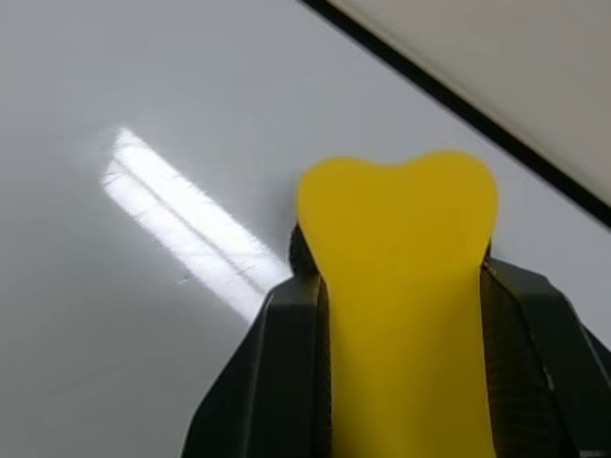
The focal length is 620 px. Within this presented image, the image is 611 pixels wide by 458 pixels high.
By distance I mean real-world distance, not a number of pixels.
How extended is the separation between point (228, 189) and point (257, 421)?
0.066 m

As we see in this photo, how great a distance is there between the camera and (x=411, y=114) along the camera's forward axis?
12.2 cm

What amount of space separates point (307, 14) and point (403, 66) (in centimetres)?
2.4

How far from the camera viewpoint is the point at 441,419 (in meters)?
0.087

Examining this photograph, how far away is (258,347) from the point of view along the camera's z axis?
0.073m

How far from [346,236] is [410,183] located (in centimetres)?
1.5

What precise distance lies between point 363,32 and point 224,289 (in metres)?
0.062

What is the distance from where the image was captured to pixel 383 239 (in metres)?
0.098

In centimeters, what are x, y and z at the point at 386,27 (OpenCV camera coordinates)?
(1.8, -4.4, 13.2)

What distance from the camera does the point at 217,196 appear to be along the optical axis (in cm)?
12.3

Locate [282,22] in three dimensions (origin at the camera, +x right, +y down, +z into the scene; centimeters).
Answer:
(-0.5, -4.4, 13.2)

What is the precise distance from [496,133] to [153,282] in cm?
7.2

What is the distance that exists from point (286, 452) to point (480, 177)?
0.060 metres

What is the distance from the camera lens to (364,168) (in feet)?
0.345

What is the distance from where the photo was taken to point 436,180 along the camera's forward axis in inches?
4.04

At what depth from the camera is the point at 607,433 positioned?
2.40 inches

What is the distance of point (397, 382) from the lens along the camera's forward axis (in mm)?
89

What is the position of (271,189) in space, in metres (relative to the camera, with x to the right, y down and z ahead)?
(-0.007, -0.008, 0.122)
